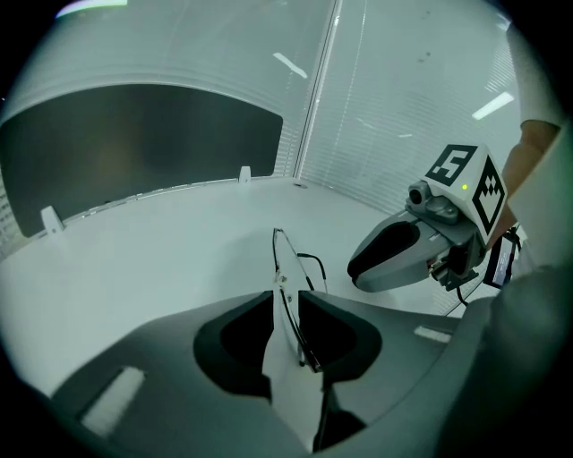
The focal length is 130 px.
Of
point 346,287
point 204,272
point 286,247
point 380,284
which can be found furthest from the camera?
point 286,247

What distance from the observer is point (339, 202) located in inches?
19.09

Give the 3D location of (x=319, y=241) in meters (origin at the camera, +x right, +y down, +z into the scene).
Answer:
(0.059, 0.028, 0.239)

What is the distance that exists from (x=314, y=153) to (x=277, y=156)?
0.216 metres

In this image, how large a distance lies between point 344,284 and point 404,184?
55.8 centimetres

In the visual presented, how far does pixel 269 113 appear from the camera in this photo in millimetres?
377

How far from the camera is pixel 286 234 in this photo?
235 mm

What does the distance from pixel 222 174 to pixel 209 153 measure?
7.6 cm

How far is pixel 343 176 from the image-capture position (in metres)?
0.586

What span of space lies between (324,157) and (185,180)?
23.30 inches

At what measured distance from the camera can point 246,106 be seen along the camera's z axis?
1.019 ft

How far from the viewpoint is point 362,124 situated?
1.528 ft

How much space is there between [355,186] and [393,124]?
323mm

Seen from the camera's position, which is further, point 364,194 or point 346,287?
point 364,194

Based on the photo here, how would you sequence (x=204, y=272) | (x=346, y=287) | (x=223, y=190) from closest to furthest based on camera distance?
(x=204, y=272) < (x=346, y=287) < (x=223, y=190)

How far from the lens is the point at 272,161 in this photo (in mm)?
507

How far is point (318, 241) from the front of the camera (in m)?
0.242

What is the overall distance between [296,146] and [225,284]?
68.5 centimetres

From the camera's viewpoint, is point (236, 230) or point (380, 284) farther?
point (236, 230)

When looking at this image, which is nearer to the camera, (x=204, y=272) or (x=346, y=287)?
(x=204, y=272)

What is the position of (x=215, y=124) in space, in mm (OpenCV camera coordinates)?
(-185, -266, 277)

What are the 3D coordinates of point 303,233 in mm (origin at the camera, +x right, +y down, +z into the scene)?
(33, 12, 255)

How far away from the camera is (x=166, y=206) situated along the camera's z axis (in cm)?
22.1
